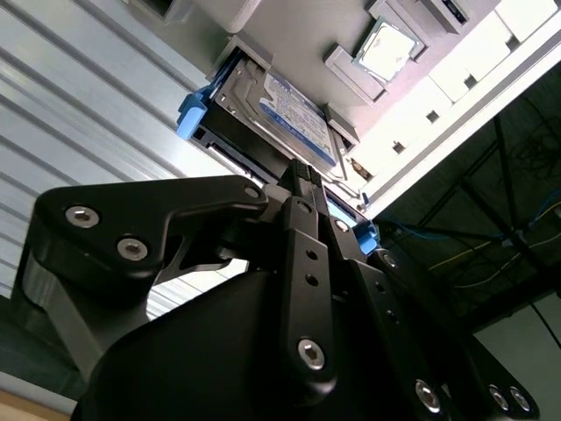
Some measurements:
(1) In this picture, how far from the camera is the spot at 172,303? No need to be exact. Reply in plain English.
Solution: Roughly 45 cm.
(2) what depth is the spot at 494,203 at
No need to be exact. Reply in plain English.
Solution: 126 cm or so.
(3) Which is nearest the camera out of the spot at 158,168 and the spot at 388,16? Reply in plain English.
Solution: The spot at 388,16 is closer.
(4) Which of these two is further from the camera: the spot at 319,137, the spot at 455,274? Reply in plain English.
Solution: The more distant is the spot at 455,274.
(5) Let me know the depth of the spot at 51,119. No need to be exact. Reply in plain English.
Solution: 32 cm from the camera.
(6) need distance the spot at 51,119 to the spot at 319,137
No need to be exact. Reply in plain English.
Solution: Estimated: 26 cm.
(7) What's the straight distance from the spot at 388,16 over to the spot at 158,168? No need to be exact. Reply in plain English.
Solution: Around 24 cm.
